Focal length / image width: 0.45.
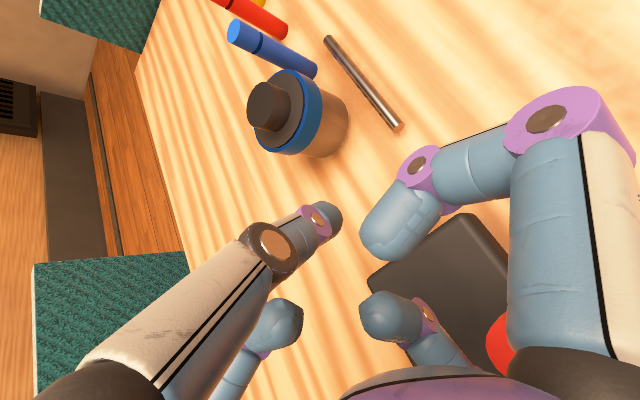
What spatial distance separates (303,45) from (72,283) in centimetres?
70.8

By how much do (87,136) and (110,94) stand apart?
44.55 inches

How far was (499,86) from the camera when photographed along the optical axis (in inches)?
11.14

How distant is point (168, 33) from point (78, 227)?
4009 mm

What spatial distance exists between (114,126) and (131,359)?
183.76 inches

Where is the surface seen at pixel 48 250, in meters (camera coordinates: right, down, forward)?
(-3.117, 0.580, 3.432)

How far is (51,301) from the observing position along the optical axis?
62.5 centimetres

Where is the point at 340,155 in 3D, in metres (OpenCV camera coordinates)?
(0.028, -0.060, 0.406)

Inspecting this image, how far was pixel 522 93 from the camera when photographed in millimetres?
271

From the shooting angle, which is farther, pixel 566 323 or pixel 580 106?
pixel 580 106

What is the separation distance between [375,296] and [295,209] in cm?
32.9

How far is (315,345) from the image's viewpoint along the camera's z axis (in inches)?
16.59

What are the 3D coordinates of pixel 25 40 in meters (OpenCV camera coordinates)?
(-4.179, -2.263, 4.241)

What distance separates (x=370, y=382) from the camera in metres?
0.035

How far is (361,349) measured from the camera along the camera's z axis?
1.218ft

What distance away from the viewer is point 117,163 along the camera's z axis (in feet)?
12.009

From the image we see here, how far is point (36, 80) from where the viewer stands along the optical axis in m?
4.686

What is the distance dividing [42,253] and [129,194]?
1276 mm

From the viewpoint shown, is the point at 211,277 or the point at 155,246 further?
the point at 155,246

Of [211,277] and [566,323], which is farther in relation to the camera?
[211,277]

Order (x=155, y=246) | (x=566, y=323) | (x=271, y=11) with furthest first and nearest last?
1. (x=155, y=246)
2. (x=271, y=11)
3. (x=566, y=323)

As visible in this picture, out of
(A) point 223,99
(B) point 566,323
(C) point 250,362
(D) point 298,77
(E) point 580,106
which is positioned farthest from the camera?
(A) point 223,99

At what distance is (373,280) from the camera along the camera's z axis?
12.55 inches
